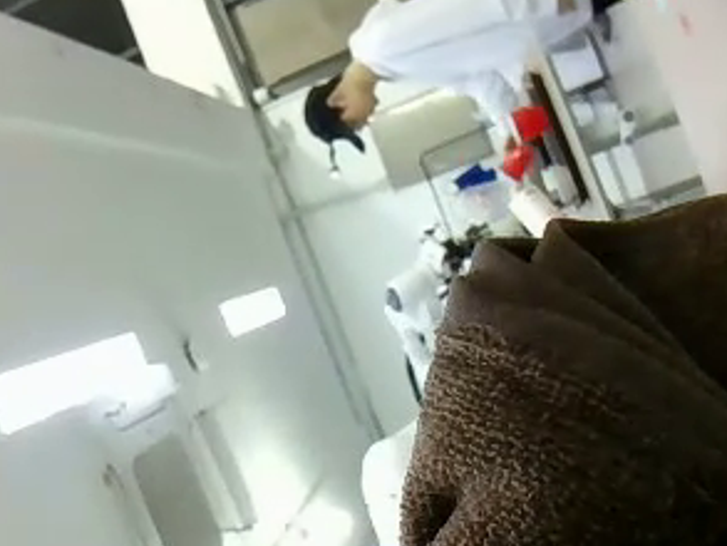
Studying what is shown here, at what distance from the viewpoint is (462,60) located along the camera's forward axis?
260.3 cm

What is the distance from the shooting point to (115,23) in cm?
666.2

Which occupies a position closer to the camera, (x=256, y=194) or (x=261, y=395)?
(x=261, y=395)

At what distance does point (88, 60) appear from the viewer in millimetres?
4213

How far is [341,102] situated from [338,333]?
12.532ft

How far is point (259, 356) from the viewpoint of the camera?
4868 mm

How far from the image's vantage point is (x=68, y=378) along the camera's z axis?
2966 mm

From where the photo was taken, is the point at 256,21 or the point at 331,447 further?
the point at 256,21

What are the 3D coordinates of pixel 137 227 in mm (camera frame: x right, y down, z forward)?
(-1022, -219, 4036)

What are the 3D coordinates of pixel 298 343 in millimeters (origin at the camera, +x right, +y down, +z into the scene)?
(-398, 437, 5616)

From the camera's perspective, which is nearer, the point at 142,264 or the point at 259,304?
the point at 142,264

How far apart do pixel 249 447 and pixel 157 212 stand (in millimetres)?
1221

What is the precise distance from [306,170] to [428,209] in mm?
929

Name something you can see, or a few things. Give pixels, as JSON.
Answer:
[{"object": "brown cloth", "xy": [708, 447]}]

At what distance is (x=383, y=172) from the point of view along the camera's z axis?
6506mm

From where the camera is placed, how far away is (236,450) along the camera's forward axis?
13.279 ft

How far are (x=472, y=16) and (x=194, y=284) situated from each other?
2351 millimetres

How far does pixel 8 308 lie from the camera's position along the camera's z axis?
109.65 inches
